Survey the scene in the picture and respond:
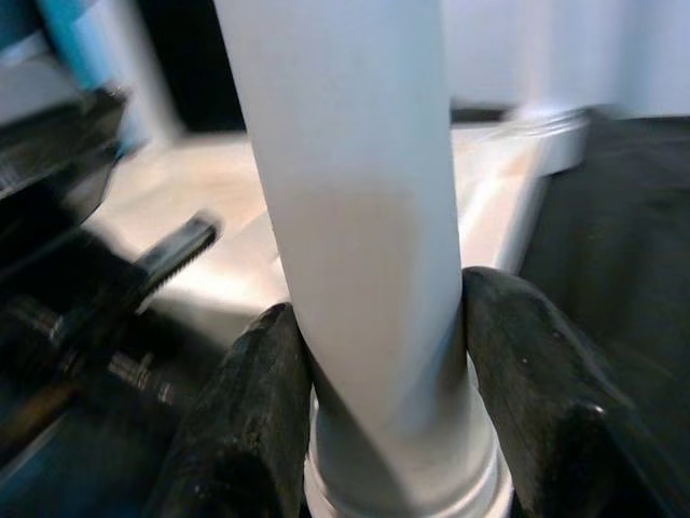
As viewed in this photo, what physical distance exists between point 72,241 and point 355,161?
0.257ft

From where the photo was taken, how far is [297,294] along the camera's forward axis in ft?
0.259

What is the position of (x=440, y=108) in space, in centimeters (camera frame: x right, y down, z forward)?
(1.6, -2.4, 7.2)

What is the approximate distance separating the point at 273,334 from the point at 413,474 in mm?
41

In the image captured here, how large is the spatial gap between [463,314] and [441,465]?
32mm

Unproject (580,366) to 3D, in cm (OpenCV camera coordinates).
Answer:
(3.3, 1.6, 6.1)

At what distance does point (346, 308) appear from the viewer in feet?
0.245

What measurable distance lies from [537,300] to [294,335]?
43 millimetres

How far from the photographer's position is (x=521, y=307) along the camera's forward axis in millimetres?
72

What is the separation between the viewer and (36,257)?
97mm

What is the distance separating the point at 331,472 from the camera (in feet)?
0.295

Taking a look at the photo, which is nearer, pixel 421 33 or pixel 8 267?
pixel 421 33

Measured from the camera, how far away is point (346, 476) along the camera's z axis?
89mm

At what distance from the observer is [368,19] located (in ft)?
0.208

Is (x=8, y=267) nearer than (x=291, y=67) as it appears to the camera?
No

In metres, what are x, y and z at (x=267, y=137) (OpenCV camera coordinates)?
(-0.012, -0.019, 0.070)

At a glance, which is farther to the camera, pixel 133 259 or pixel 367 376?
pixel 133 259

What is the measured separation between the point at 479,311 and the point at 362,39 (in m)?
0.049

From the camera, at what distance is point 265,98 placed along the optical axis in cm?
6.7

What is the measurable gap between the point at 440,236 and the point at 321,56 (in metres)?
0.035

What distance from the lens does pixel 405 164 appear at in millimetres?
69
